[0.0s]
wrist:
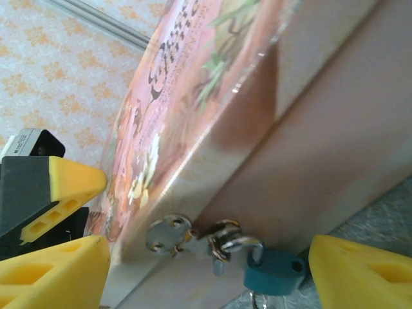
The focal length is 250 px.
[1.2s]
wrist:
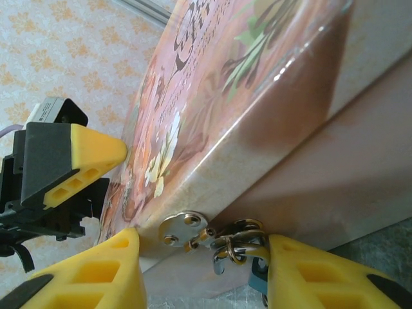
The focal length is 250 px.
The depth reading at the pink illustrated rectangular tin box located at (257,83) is 5.7 centimeters.
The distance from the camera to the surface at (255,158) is 6.7 centimeters.
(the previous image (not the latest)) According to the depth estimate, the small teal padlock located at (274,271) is 10.2 centimeters from the camera.
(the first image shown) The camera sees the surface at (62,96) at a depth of 66.2 centimeters.
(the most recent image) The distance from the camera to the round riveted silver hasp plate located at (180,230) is 8.9 centimeters.
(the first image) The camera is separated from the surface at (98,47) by 71.9 centimeters.
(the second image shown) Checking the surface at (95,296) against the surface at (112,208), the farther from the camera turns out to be the surface at (112,208).
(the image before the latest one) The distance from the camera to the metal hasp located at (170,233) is 9.2 centimeters.
